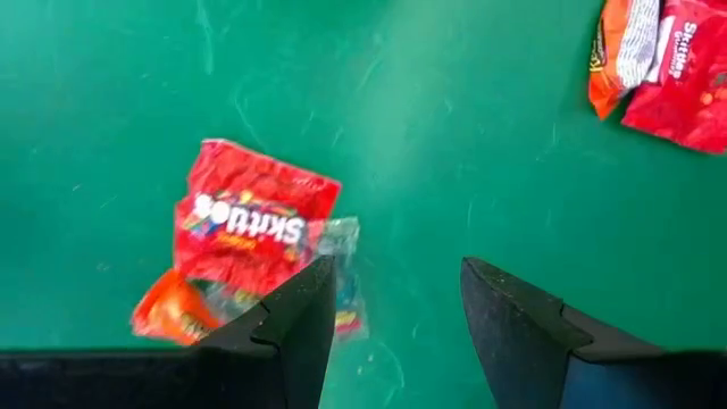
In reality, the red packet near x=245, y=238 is 7.6 cm wide.
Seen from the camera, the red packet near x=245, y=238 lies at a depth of 19.9 cm.
